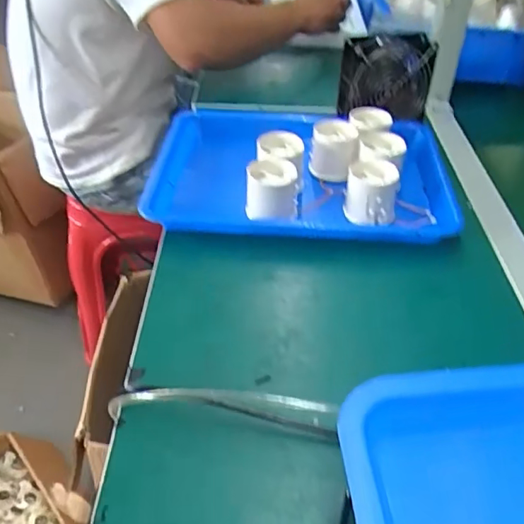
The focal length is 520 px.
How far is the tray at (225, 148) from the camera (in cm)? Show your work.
Opposite edges: (140, 197), (461, 213)
Real span: about 37.4 cm
Apparent span = sqrt((461 - 140)^2 + (213 - 197)^2) = 321 px
Distance = focal length * real span / apparent span = 520 * 37.4 / 321 = 60.6 cm
